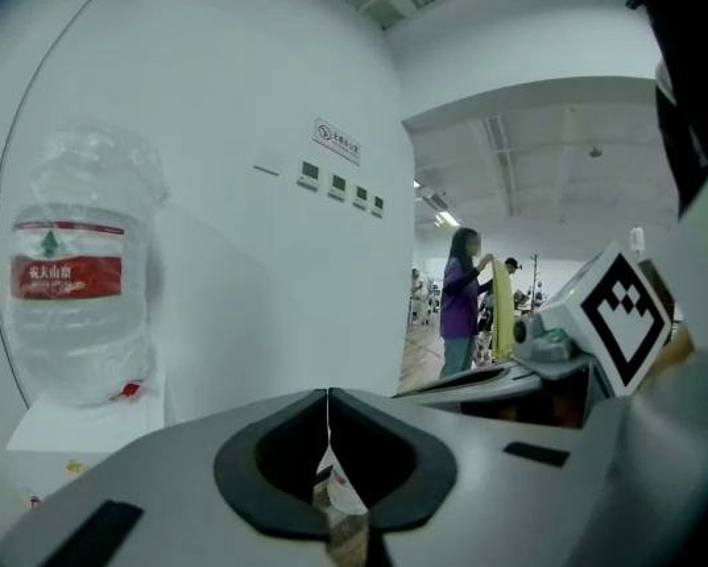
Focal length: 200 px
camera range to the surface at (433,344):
343.2 centimetres.
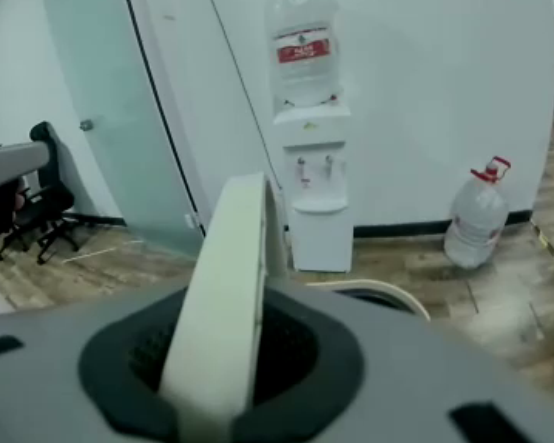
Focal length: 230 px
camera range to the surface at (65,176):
169.7 centimetres.
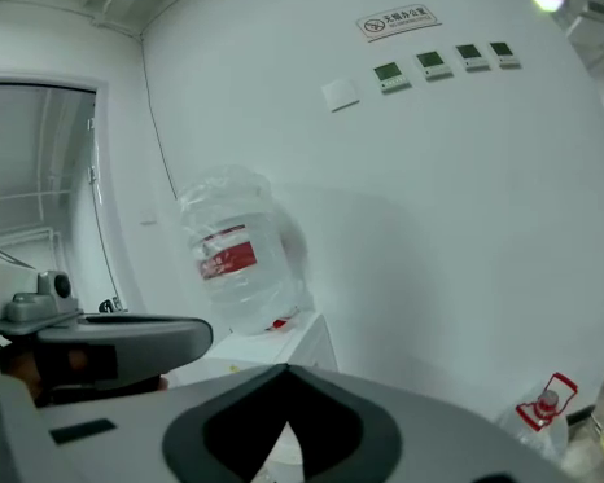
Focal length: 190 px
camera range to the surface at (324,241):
56.4 centimetres.
